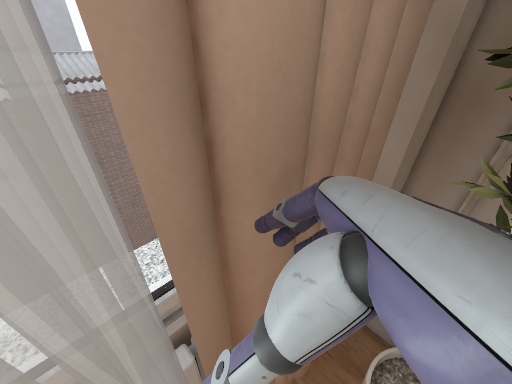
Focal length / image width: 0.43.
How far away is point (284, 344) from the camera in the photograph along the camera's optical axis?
86 millimetres

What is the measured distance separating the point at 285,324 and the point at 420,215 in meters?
0.058

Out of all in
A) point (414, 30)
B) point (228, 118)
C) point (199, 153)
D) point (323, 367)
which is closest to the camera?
point (199, 153)

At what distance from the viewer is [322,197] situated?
0.375ft

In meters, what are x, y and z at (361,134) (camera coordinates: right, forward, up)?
(0.178, 0.390, 0.097)

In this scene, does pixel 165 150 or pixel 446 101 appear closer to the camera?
pixel 165 150

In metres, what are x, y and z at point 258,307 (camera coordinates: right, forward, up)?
(0.005, 0.463, -0.231)

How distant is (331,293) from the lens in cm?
7.4

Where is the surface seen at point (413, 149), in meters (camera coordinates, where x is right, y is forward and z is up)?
(0.507, 0.743, 0.137)

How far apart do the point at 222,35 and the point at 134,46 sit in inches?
3.61

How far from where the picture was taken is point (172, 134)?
0.589 feet

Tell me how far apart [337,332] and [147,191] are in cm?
16.1

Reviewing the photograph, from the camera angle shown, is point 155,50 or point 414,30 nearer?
point 155,50

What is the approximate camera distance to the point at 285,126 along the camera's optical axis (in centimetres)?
26.9

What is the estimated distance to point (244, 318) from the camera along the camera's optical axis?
493mm

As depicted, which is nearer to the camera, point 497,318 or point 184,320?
point 497,318

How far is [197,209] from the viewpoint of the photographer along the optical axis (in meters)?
0.233

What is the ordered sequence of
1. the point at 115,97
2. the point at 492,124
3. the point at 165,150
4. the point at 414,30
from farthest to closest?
the point at 492,124 → the point at 414,30 → the point at 165,150 → the point at 115,97

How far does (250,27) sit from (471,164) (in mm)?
874

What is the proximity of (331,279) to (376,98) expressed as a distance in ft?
1.262

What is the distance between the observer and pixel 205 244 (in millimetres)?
265

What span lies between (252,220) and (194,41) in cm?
21.9

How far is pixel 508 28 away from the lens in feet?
1.913
